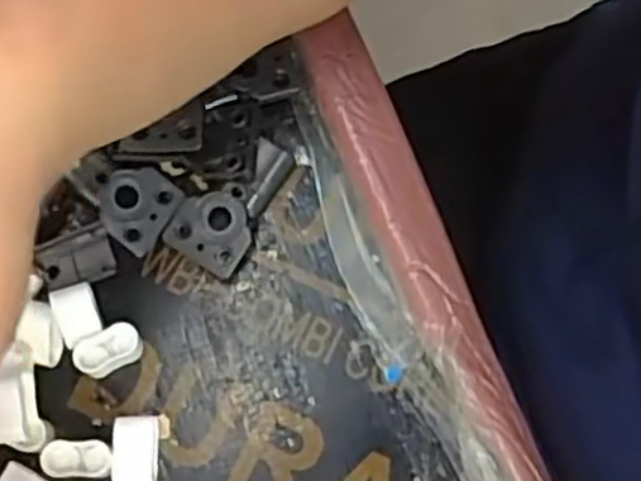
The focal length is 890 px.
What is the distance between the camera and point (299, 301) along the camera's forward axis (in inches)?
14.29

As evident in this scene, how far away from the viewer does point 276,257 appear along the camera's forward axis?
369 millimetres

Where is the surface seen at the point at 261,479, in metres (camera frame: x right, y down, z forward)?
(-0.023, 0.092, 0.343)

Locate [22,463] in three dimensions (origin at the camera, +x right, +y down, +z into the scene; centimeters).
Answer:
(-11.3, 8.4, 33.1)

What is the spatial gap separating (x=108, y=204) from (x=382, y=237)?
11.4 cm

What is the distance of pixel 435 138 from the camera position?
56.2 cm

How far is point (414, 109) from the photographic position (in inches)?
22.69

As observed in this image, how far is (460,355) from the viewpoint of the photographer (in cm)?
35.1

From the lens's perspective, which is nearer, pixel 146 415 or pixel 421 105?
pixel 146 415

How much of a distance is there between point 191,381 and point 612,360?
0.166m

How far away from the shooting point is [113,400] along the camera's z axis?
1.147 feet

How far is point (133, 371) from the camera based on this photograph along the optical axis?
13.93 inches

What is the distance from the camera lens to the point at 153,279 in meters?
0.366

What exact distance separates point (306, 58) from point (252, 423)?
0.157 m

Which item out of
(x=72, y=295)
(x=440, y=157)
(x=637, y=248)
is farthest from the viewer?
(x=440, y=157)

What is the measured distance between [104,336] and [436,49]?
1.072 feet

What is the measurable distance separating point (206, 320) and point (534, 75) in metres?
0.300

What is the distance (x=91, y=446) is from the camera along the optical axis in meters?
0.333

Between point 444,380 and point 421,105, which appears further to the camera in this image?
point 421,105

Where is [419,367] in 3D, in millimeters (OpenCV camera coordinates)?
(39, 50, 355)

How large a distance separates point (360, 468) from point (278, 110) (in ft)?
0.507

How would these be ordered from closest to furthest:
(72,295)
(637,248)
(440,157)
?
(637,248)
(72,295)
(440,157)
